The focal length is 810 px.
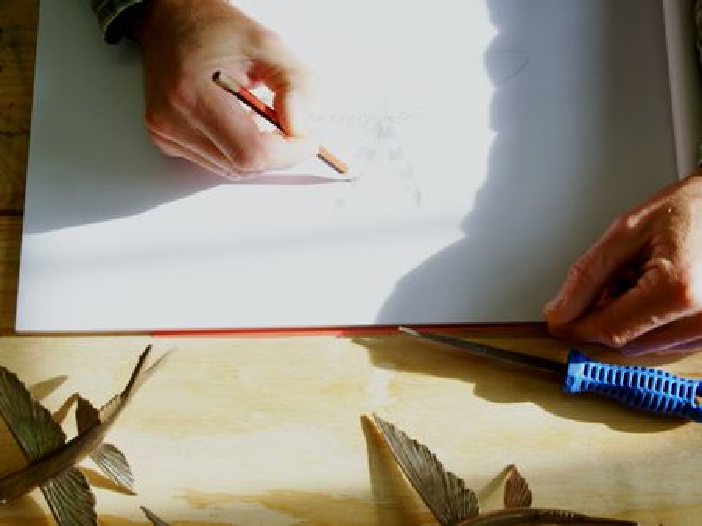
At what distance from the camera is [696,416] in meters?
0.62

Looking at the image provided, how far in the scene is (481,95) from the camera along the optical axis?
2.34ft

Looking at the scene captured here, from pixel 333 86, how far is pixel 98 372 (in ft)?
1.02

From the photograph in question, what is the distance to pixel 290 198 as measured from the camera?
2.23ft

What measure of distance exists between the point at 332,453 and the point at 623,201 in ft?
1.07

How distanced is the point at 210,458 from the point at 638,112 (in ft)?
1.55

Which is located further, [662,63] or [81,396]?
[662,63]

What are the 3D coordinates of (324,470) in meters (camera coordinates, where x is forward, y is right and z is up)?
(0.60, -0.02, -0.15)

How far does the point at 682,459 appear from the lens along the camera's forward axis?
614 millimetres

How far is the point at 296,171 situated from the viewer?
0.69 meters

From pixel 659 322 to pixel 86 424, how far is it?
43cm

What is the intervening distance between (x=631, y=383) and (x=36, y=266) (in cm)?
47

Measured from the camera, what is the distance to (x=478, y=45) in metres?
0.73

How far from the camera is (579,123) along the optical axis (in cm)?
71

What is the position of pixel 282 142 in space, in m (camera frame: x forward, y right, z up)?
(0.64, -0.05, 0.09)

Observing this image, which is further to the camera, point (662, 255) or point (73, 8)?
point (73, 8)

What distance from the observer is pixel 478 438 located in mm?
617

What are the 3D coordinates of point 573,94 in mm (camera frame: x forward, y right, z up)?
(722, 198, 151)

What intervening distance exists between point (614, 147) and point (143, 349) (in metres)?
0.43

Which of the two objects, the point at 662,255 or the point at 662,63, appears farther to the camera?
the point at 662,63

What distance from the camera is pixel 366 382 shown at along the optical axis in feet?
2.07
